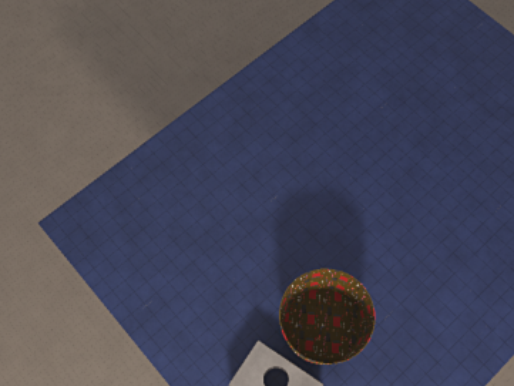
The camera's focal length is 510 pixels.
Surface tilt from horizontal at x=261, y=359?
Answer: 1°
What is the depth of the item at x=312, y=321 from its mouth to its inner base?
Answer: 116 mm
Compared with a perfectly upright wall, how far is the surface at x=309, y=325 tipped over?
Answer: 90°
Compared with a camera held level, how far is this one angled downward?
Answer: 66°
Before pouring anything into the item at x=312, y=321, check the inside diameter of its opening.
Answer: 169 mm
